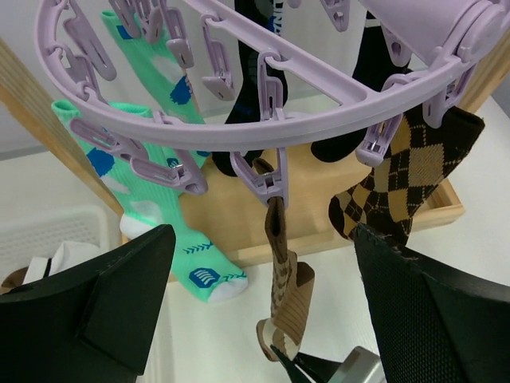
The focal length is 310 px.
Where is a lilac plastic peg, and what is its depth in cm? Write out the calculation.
Position in the image: (78, 28)
Edges: (79, 47), (96, 36)
Apparent size = √((96 − 79)² + (47 − 36)²) = 20 px
Actual size ≈ 1.8 cm
Depth = focal length × actual size / apparent size = 310 × 1.8 / 20 = 27.9 cm
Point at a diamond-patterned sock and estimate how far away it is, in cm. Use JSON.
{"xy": [424, 153], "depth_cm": 23.9}
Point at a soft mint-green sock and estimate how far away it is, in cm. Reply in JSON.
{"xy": [201, 266], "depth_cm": 46.3}
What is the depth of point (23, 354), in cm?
6.1
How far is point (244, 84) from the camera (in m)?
0.529
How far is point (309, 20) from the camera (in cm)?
58.4
